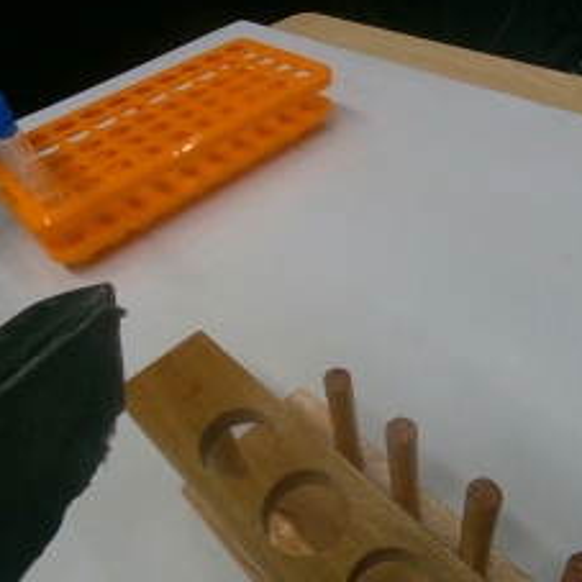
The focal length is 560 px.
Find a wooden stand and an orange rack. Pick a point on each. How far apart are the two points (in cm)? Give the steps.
Wooden stand: at (288, 488), depth: about 15.3 cm
Orange rack: at (149, 147), depth: about 37.4 cm
Difference in the image plane: about 18.2 cm
Depth difference = 37.4 - 15.3 = 22.1 cm
Distance = sqrt(difference in the image plane^2 + depth difference^2) = sqrt(18.2^2 + 22.1^2) = 28.6 cm
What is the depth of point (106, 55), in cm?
116.0
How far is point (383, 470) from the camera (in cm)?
22.4
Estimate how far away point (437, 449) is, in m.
0.241
